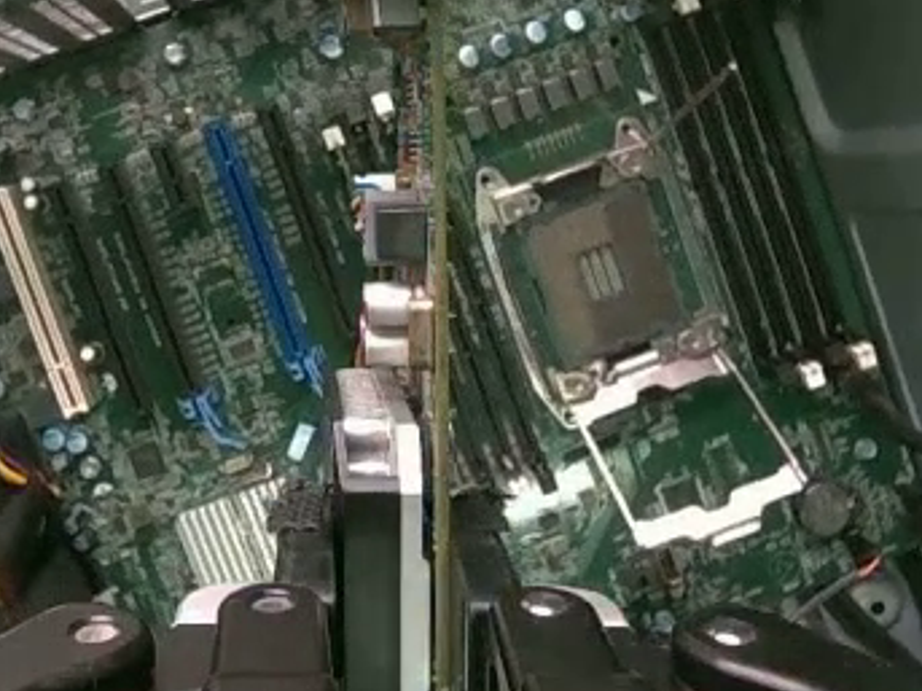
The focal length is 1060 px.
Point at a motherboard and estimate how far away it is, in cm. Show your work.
Pixel: (157, 205)
Edge pixels: (34, 438), (811, 150)
Span in the image = sqrt((811 - 34)^2 + (438 - 150)^2) = 829 px
Real span ≈ 30.7 cm
Distance = focal length * real span / span in the image = 1060 * 30.7 / 829 = 39.3 cm
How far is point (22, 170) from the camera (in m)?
0.39
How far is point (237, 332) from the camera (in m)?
0.39
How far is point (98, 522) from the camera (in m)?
0.39
